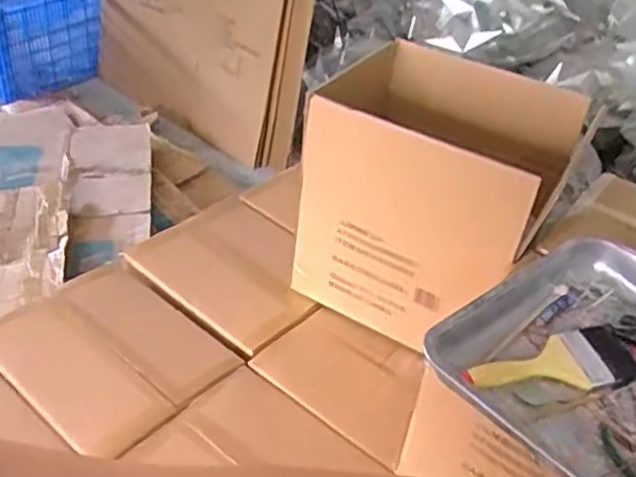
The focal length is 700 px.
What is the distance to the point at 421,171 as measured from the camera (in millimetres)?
879

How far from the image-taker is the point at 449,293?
977 millimetres

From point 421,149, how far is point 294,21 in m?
1.674

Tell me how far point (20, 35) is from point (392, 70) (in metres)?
2.071

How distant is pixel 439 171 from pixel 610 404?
0.325 m

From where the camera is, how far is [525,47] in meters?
2.462

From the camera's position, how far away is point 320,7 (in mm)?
2486

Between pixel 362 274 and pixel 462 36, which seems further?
pixel 462 36

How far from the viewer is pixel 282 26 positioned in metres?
2.374

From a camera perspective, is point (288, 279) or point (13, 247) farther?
point (13, 247)

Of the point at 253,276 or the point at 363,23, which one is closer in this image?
the point at 253,276

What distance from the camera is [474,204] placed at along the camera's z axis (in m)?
0.880

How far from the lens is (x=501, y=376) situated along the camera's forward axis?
0.716 metres

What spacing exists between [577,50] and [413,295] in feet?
6.403

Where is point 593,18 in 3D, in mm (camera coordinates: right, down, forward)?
(1004, -803, 2596)

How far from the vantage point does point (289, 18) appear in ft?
7.733

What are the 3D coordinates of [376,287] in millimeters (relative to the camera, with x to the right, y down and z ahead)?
(87, 73, 1051)

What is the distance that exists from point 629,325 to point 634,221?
0.625ft

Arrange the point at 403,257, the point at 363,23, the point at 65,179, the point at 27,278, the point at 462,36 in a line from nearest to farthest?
the point at 403,257 < the point at 27,278 < the point at 65,179 < the point at 462,36 < the point at 363,23

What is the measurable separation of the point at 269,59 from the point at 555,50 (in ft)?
3.334

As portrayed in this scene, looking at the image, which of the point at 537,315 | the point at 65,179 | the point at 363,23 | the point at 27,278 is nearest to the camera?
the point at 537,315

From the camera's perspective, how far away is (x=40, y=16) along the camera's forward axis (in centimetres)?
266.2

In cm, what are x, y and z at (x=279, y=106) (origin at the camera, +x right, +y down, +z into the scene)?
(-14.9, -51.5, 270.9)
